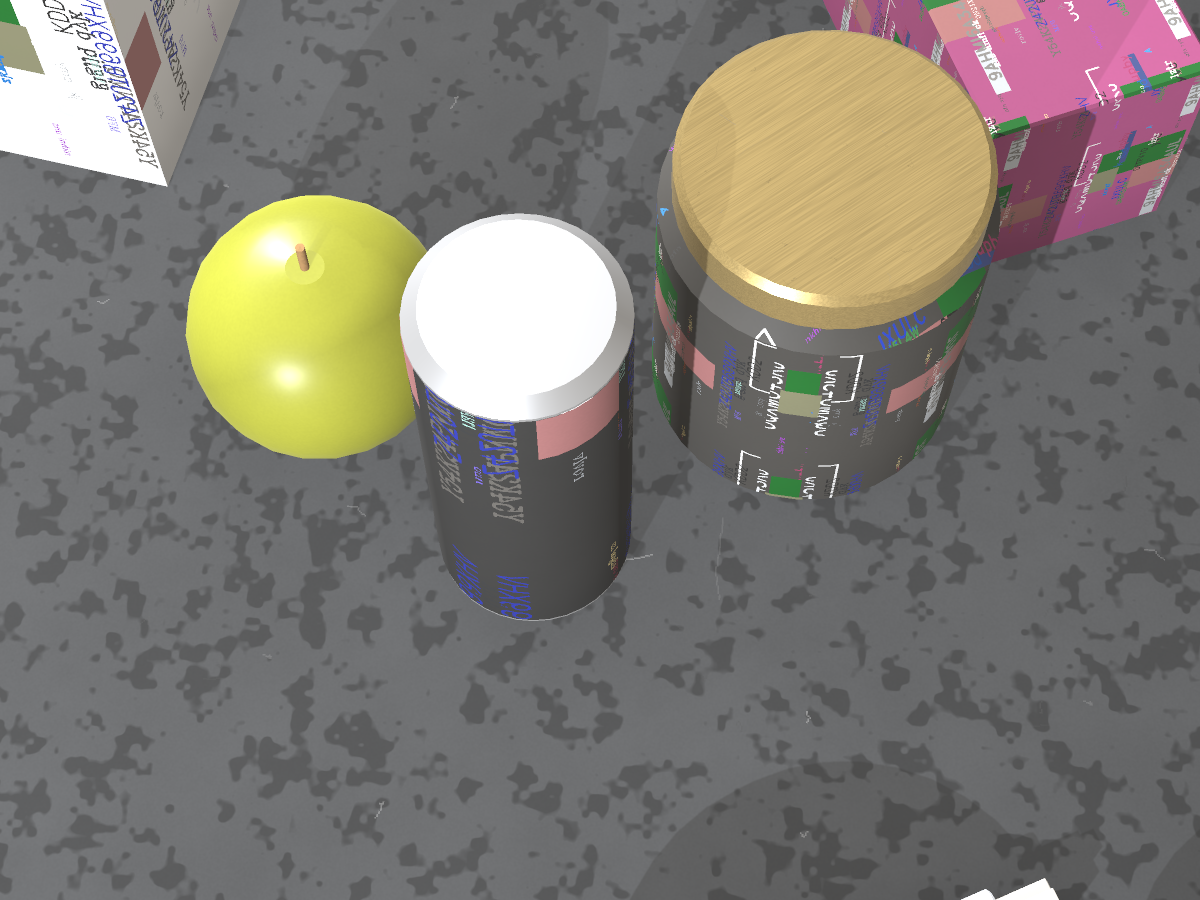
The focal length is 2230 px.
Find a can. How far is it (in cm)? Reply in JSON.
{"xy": [524, 410], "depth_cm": 49.0}
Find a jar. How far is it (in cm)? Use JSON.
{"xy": [819, 261], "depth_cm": 52.7}
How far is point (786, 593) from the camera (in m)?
0.61
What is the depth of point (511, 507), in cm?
53.5
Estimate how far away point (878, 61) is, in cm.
55.1
